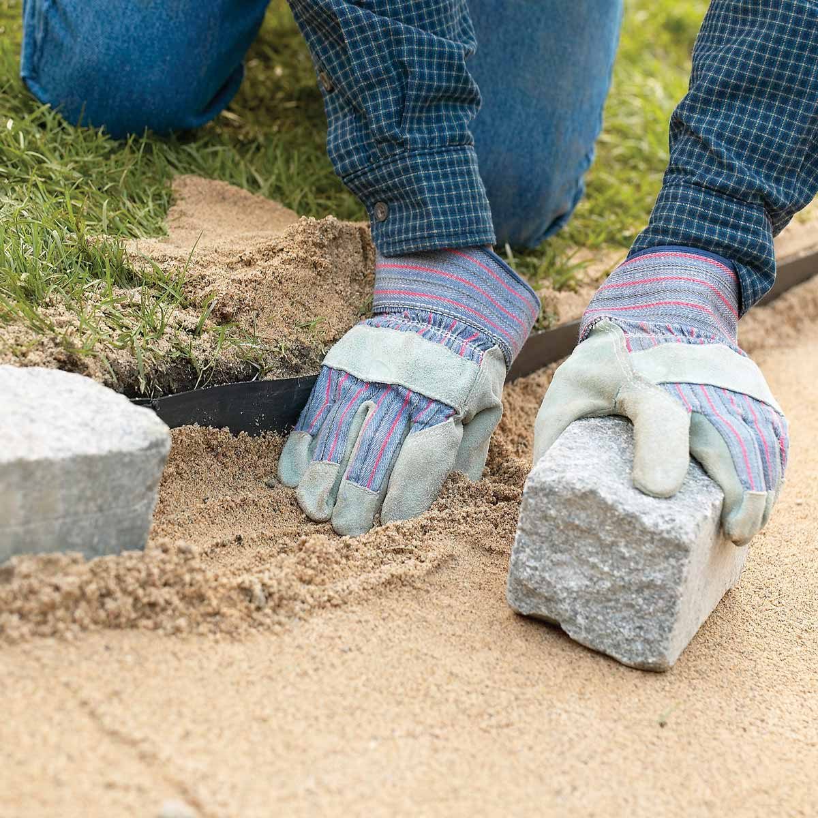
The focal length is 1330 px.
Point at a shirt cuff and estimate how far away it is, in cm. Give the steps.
Pixel: (425, 201)
Endpoints: (350, 189), (487, 204)
Size in pixels = √((487 − 350)² + (204 − 189)²) = 138 px
Physical size ≈ 10.4 cm
Distance = focal length × physical size ÷ size in pixels = 1330 × 10.4 ÷ 138 = 100.2 cm
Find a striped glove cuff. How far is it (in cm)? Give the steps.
Pixel: (455, 299)
Endpoints: (375, 279), (536, 317)
Size in pixels = √((536 − 375)² + (317 − 279)²) = 165 px
Physical size ≈ 12.5 cm
Distance = focal length × physical size ÷ size in pixels = 1330 × 12.5 ÷ 165 = 100.8 cm
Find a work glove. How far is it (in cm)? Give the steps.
Pixel: (676, 384)
Endpoints: (610, 277), (760, 529)
Size in pixels = √((760 − 610)² + (529 − 277)²) = 293 px
Physical size ≈ 19.4 cm
Distance = focal length × physical size ÷ size in pixels = 1330 × 19.4 ÷ 293 = 88.1 cm
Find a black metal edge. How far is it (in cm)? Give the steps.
Pixel: (236, 405)
Endpoints: (135, 402), (308, 396)
Size in pixels = √((308 − 135)² + (402 − 396)²) = 173 px
Physical size ≈ 12.6 cm
Distance = focal length × physical size ÷ size in pixels = 1330 × 12.6 ÷ 173 = 96.9 cm
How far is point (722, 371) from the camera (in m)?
0.88
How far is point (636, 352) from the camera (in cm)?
88.4
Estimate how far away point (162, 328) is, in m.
0.94
